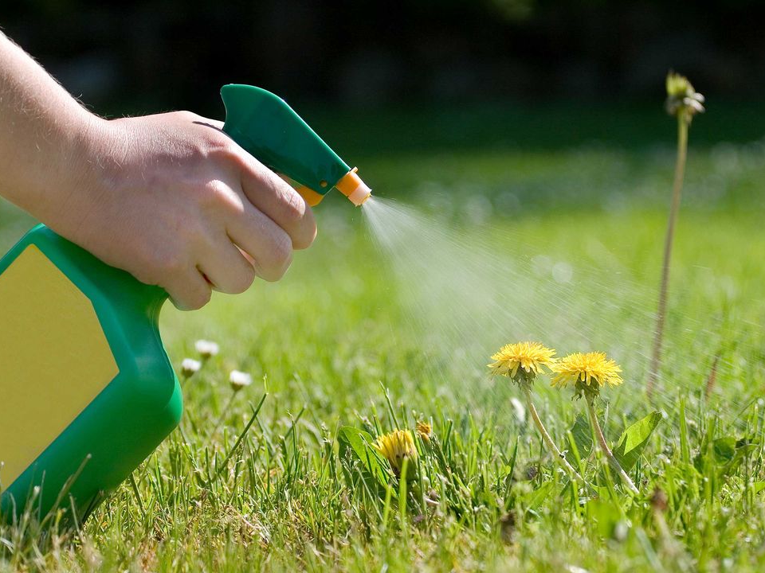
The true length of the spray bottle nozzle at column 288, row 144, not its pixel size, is 0.094 m.
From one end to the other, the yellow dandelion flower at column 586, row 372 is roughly 0.034 m.
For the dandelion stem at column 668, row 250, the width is 0.004 m.
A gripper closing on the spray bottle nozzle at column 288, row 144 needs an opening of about 0.030 m.
